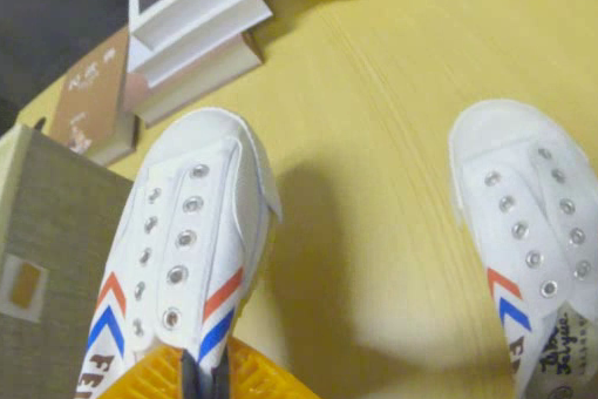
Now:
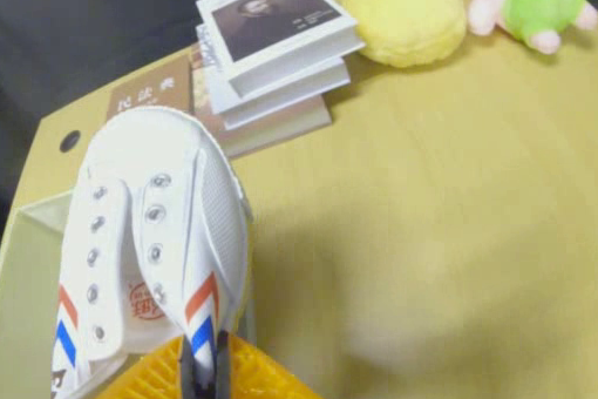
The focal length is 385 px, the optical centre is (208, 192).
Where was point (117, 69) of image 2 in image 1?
[81, 51]
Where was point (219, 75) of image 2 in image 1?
[132, 32]
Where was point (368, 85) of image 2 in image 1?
[303, 17]
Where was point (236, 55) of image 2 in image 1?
[143, 8]
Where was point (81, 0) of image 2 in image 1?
out of view
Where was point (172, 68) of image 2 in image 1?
[117, 39]
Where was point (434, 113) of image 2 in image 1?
[378, 35]
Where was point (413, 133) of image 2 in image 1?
[353, 60]
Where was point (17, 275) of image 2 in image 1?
out of view
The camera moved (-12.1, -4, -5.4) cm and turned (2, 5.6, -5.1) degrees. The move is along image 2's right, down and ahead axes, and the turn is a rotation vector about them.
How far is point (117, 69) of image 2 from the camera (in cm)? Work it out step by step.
In image 1: (81, 51)
Lens distortion: too large to triangulate
Depth by eye ~ 92.0 cm
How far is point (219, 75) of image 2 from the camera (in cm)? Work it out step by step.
In image 1: (132, 32)
Lens distortion: too large to triangulate
Depth by eye ~ 48.9 cm
